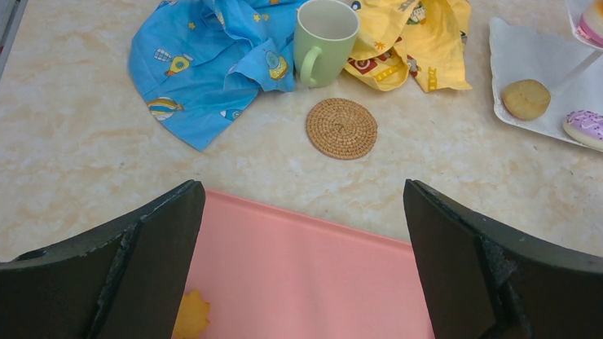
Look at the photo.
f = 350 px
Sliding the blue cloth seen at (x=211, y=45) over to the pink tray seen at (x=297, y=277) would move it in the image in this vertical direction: down.
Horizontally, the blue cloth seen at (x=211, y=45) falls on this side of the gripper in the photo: left
